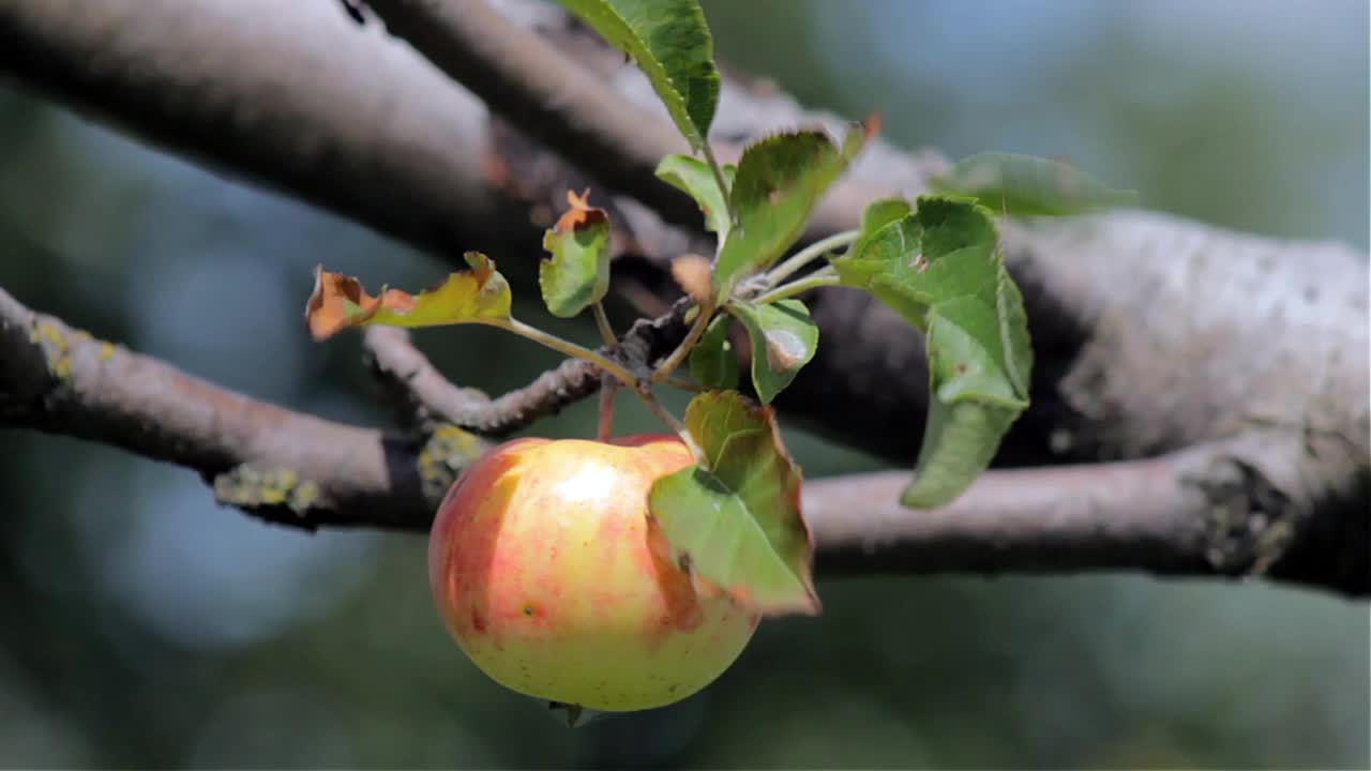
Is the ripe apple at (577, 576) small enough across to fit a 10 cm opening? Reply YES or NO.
YES
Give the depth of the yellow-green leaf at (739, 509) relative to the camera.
About 35.9 cm.
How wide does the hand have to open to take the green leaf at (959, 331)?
The green leaf at (959, 331): about 3.3 cm.
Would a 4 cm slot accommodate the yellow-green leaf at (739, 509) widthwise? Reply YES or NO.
YES
